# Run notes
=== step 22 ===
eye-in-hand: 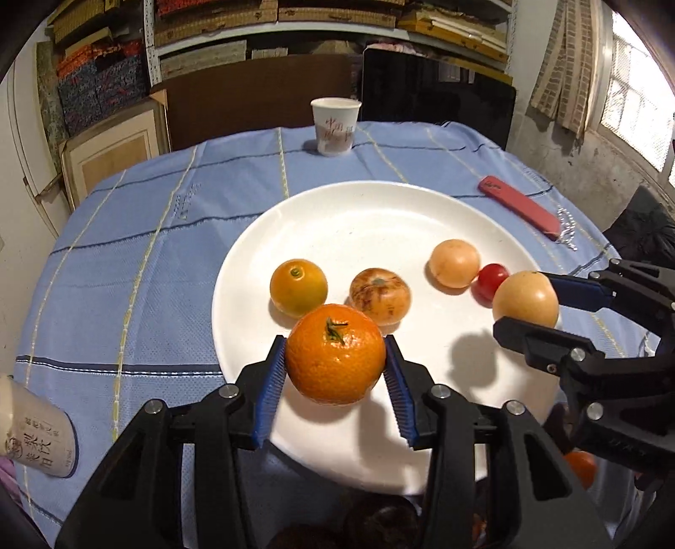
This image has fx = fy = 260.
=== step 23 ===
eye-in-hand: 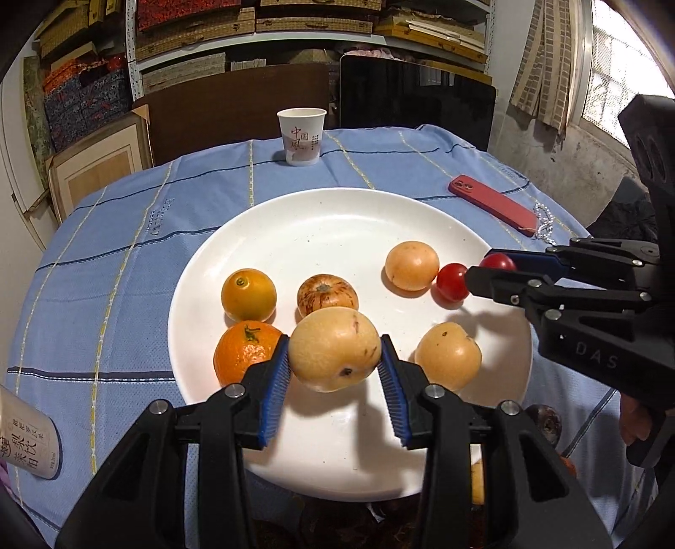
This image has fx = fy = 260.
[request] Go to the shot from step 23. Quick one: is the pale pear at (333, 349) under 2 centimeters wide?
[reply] No
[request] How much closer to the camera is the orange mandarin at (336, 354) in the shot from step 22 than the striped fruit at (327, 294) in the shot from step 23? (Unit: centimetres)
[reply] 5.2 centimeters
